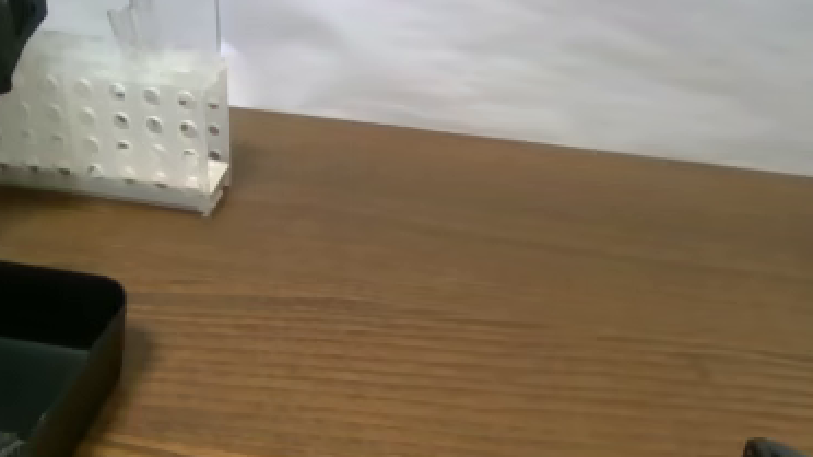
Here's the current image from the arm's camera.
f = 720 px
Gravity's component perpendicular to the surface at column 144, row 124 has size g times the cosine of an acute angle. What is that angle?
roughly 89°
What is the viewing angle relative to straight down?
roughly 59°
